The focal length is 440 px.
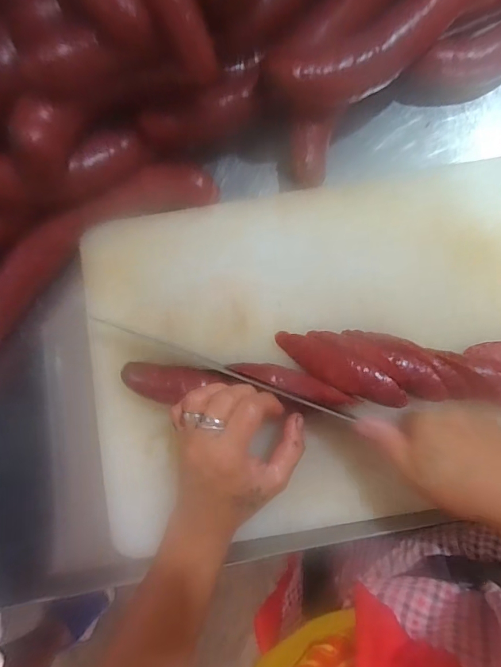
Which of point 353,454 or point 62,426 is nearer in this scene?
point 353,454

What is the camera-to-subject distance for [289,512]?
0.349 m

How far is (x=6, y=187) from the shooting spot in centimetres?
39.4

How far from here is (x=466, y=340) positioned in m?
0.355

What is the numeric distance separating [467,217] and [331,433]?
224 mm

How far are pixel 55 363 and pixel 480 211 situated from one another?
46.8 centimetres

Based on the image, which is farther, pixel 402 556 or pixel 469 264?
pixel 469 264

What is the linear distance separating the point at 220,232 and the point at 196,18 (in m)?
0.151

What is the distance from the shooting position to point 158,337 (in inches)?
15.72

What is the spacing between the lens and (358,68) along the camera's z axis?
365 millimetres

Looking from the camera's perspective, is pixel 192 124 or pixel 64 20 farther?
pixel 192 124

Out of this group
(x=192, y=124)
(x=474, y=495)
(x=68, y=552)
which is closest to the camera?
(x=474, y=495)

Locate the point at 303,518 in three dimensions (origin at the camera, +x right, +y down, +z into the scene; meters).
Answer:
(0.046, 0.155, 0.347)

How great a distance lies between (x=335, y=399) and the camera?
0.339 metres

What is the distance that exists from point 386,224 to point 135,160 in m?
0.230

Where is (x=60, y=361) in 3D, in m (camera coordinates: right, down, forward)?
(-0.208, 0.036, 0.534)

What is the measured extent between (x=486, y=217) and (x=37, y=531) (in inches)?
21.03

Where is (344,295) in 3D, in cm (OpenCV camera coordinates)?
(8.6, -3.2, 38.0)

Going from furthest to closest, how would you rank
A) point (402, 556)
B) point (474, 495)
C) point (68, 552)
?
point (68, 552) > point (402, 556) > point (474, 495)

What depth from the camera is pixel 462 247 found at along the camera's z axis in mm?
361

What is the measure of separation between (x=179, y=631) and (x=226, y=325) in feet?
0.773

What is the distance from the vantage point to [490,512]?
0.239 meters

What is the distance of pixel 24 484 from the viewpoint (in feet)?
1.553
